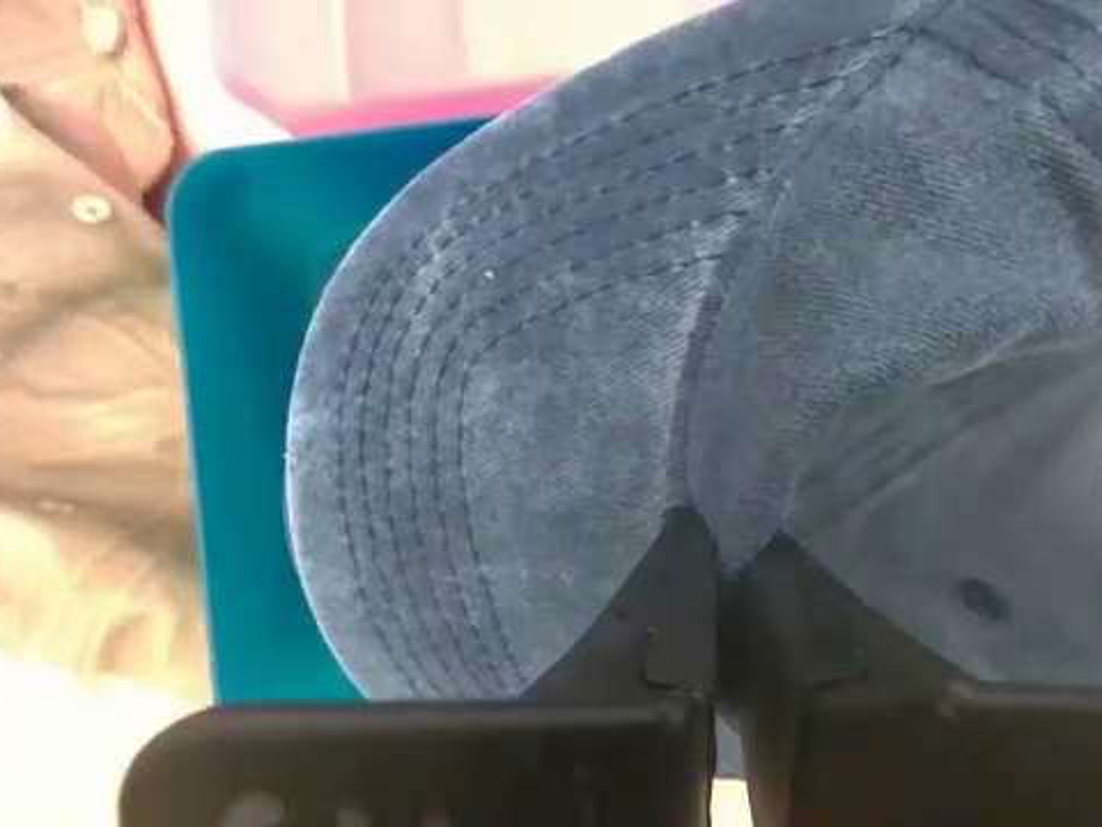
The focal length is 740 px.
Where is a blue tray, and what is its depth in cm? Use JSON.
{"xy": [272, 205], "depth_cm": 24.5}
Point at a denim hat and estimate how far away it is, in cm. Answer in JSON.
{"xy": [751, 295], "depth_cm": 10.7}
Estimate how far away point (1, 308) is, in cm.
21.8
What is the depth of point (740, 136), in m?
0.10
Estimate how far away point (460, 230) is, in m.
0.11
